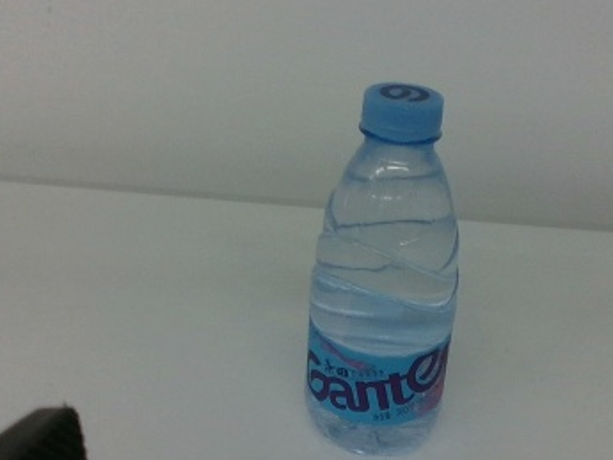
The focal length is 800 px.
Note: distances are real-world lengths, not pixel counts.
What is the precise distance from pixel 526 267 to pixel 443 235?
0.247 metres

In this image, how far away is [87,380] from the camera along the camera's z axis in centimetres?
41.3

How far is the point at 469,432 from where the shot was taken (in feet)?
1.301

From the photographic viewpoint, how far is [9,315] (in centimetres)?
46.0

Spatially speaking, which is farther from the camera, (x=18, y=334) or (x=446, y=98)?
(x=446, y=98)

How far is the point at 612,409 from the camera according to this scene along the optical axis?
16.52 inches

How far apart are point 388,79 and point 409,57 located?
0.022 meters

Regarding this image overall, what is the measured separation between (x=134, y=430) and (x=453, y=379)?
17.1cm

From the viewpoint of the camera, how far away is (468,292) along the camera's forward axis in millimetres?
519

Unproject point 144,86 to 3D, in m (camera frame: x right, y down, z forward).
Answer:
(-0.121, -0.108, 0.613)

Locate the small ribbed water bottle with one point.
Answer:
[384,285]

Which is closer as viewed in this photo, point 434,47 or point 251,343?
point 251,343

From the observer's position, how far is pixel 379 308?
1.090ft

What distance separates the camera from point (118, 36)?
597mm

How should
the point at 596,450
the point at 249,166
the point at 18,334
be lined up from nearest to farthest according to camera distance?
the point at 596,450, the point at 18,334, the point at 249,166

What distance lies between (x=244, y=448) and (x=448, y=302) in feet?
0.395

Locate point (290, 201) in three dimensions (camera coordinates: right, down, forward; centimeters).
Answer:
(-1.3, -2.3, 65.0)

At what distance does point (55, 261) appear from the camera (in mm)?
515
